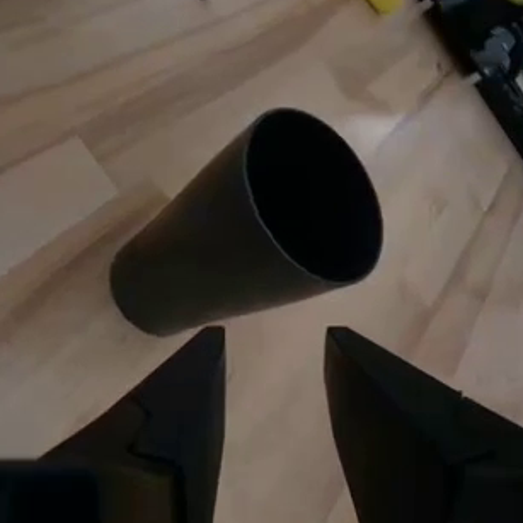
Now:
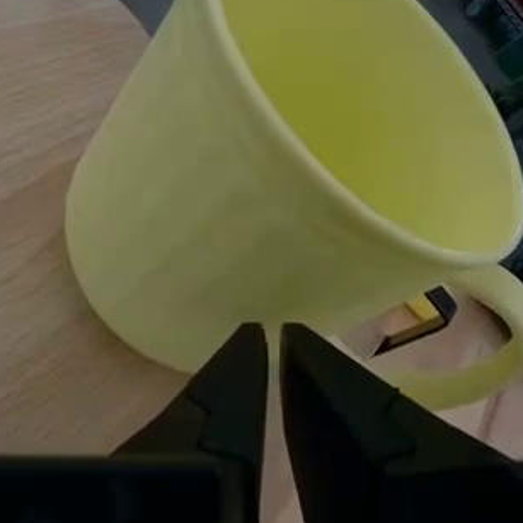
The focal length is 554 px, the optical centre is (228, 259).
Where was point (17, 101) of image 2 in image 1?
out of view
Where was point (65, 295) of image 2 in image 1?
out of view
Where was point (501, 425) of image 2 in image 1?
[436, 103]
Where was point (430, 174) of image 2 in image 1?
out of view
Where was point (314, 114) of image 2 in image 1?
out of view
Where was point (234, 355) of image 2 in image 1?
on the gripper
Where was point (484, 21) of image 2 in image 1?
out of view
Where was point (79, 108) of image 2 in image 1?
out of view
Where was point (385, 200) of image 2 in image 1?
out of view
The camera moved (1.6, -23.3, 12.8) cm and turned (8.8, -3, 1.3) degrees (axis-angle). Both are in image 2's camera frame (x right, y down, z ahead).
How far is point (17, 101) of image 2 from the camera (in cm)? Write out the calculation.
Match in image 1: out of view, so can't triangulate
Depth by eye ≈ 17.1 cm
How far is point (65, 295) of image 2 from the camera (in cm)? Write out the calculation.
Match in image 1: out of view, so can't triangulate
Depth by eye ≈ 15.2 cm
